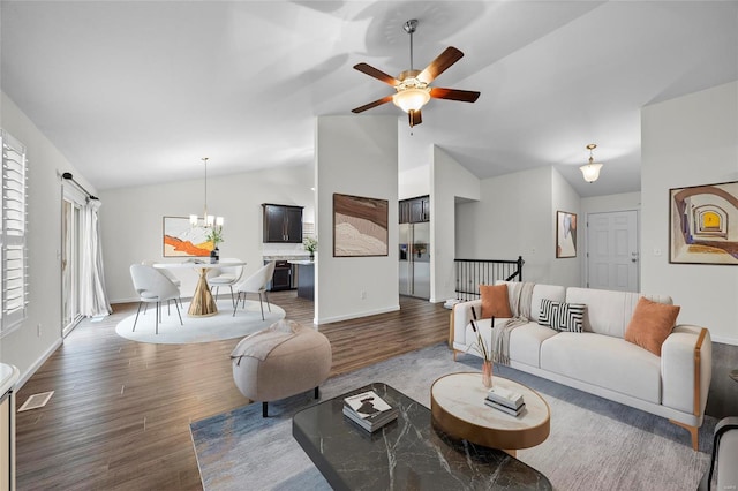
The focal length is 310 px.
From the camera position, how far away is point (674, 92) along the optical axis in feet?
12.7

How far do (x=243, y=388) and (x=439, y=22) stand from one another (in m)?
3.47

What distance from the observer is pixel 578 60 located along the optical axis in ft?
11.7

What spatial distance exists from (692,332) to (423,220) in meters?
4.71

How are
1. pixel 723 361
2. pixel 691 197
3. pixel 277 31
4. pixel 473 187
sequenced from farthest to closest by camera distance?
pixel 473 187 > pixel 691 197 > pixel 723 361 > pixel 277 31

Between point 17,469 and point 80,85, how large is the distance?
2.58 m

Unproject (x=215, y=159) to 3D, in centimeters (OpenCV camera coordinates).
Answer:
(-276, -154, 552)

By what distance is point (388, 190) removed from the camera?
5395 mm

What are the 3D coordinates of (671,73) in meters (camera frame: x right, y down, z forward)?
(3.53, -2.01, 3.59)

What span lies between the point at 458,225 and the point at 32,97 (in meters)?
7.47

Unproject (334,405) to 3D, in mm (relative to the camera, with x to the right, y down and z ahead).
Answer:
(-186, 875, 1686)

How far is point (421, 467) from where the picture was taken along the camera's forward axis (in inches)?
48.4

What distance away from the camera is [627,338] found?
240cm

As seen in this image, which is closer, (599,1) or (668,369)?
(668,369)

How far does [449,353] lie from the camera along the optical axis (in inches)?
131

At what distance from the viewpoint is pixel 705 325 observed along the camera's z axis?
3844 mm

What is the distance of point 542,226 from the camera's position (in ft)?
21.5

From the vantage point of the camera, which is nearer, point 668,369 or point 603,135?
point 668,369

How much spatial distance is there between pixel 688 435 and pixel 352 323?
3.48 metres

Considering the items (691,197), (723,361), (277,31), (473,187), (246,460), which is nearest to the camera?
(246,460)

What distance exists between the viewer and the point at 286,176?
8055 millimetres

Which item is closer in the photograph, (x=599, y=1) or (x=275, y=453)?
(x=275, y=453)

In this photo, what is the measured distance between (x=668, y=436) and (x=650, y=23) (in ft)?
11.8
